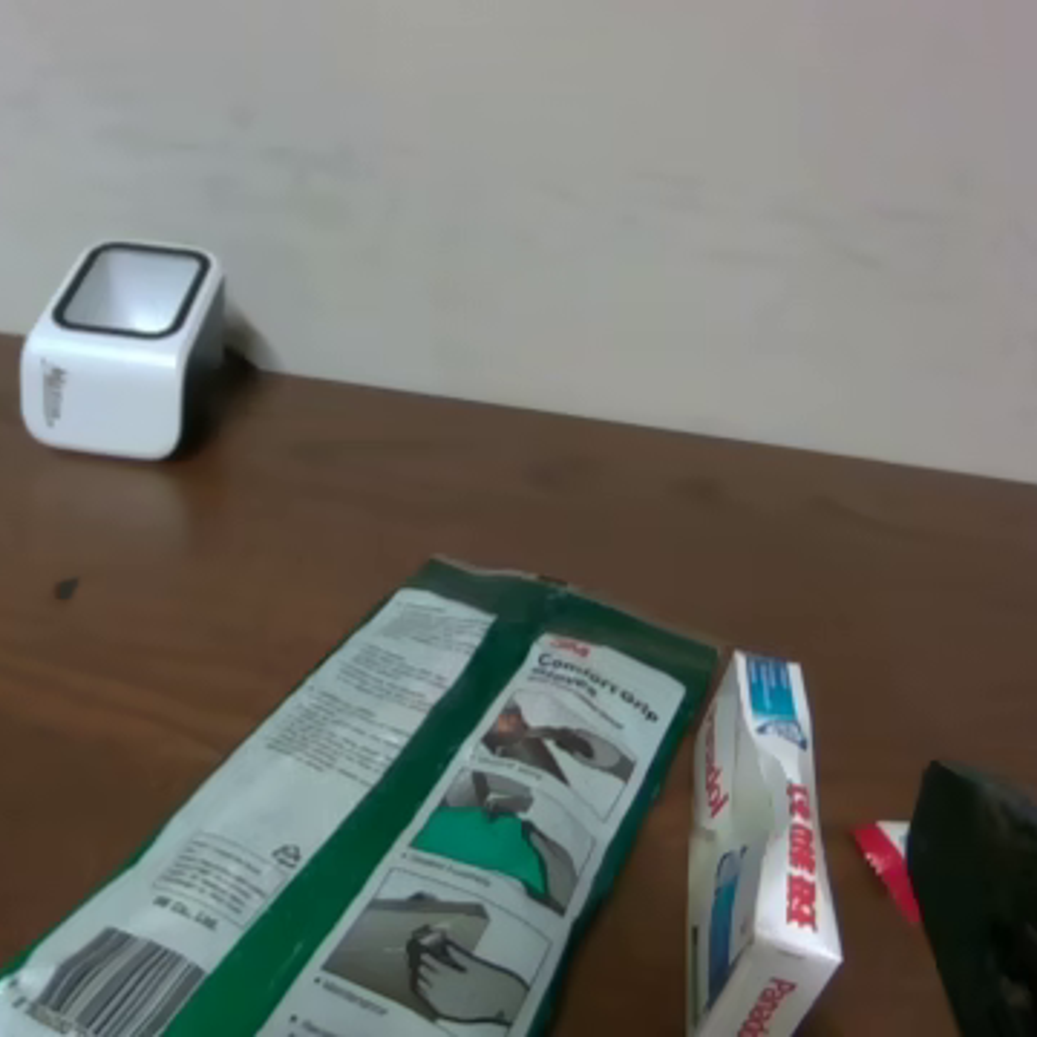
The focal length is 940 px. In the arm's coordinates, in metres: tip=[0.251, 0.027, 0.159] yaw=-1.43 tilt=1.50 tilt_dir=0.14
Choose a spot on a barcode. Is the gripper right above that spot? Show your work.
Barcode: pixel (96, 977)
Where the gripper would land: below the image
Error right in the image ~ -0.073 m
Error up in the image ~ 0.087 m
Image right, in the arm's axes = (cos(yaw), sin(yaw)) = (cos(-1.43), sin(-1.43)) = (0.140, -0.990)
Image up, in the arm's axes = (-sin(yaw), cos(yaw)) = (0.990, 0.140)
Move = error right * image right + error up * image up = -0.073 * (0.140, -0.990) + 0.087 * (0.990, 0.140) = (0.076, 0.084) m
Target = tip + move = (0.251, 0.027) + (0.076, 0.084) = (0.327, 0.111) m
Distance to move = sqrt(0.076**2 + 0.084**2) = 0.113 m
Lined up (within 0.02 m)? 0.113 >= 0.02, so no
